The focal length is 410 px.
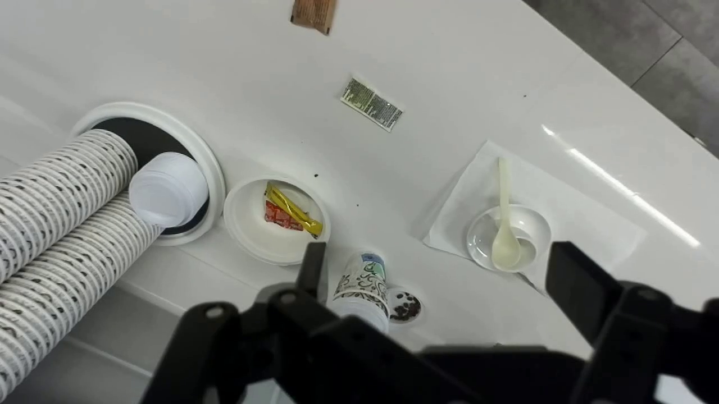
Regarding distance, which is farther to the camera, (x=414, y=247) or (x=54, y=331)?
(x=414, y=247)

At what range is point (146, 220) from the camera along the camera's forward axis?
568 millimetres

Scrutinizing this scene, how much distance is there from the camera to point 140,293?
0.761 meters

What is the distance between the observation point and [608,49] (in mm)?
1164

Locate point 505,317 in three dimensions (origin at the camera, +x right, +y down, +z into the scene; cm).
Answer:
(24.4, 19.2, 69.7)

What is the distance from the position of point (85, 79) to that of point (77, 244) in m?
0.237

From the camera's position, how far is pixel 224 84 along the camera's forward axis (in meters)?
0.549

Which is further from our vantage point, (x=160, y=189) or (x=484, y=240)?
(x=484, y=240)

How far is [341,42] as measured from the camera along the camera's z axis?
1.655 ft

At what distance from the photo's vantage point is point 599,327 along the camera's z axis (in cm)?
12.7

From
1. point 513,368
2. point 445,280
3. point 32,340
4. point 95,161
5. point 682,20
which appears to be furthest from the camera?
point 682,20

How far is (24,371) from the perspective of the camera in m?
0.421

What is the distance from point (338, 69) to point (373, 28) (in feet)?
0.216

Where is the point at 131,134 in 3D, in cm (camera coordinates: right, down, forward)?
(-31.9, -9.7, 57.1)

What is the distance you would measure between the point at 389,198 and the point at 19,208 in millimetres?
435

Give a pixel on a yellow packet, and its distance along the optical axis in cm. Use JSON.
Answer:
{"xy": [294, 210], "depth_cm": 60.6}

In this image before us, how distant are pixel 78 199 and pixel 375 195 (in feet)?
1.234

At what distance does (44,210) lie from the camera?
0.449 m
